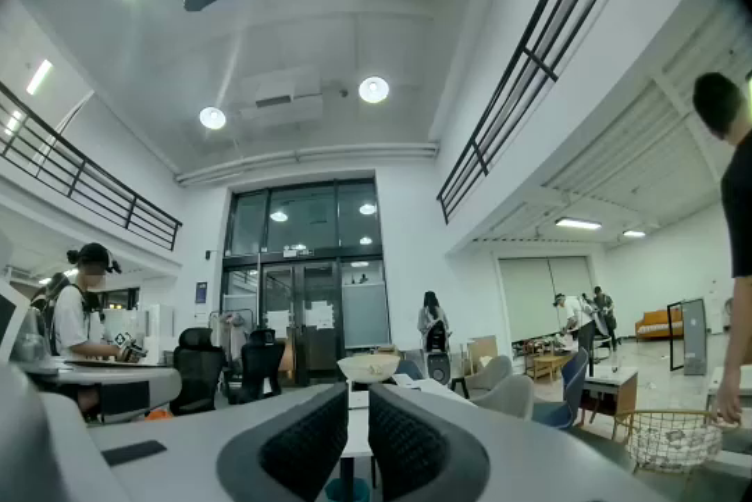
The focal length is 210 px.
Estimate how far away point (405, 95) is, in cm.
330.0
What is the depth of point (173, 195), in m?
3.661
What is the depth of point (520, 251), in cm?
379.6
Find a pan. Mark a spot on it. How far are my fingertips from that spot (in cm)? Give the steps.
Where the fingertips would meet: pixel (348, 379), depth ≈ 10.7 cm
Pan: pixel (370, 367), depth ≈ 75.4 cm
Forward = object depth − fingertip depth = 75.4 − 10.7 = 64.7 cm
Right of the fingertips ≈ 4.0 cm
Down from the fingertips ≈ 27.3 cm
Straight-line distance = √(forward² + right² + down²) = √(64.7² + 4.0² + 27.3²) = 70.3 cm
